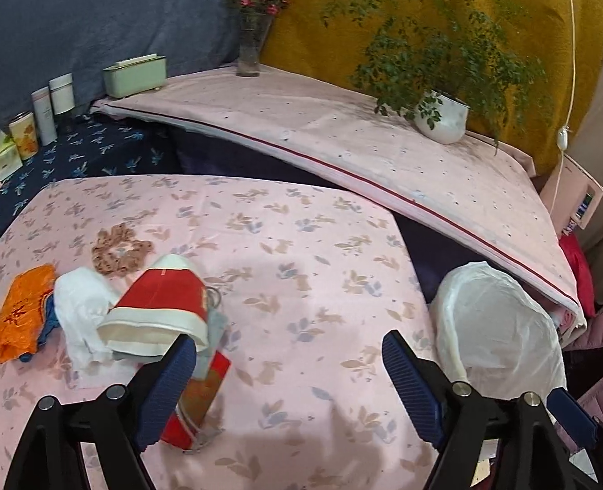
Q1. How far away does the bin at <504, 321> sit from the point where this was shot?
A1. ~34.9 cm.

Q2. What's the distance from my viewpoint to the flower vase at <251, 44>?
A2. ~86.6 cm.

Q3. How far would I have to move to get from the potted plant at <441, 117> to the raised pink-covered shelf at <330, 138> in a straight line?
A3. ~37.0 cm.

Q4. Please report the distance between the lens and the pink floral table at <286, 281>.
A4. ~29.0 cm.

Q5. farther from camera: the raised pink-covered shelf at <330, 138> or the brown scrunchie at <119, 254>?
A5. The raised pink-covered shelf.

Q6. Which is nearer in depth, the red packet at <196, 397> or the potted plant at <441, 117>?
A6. The red packet.

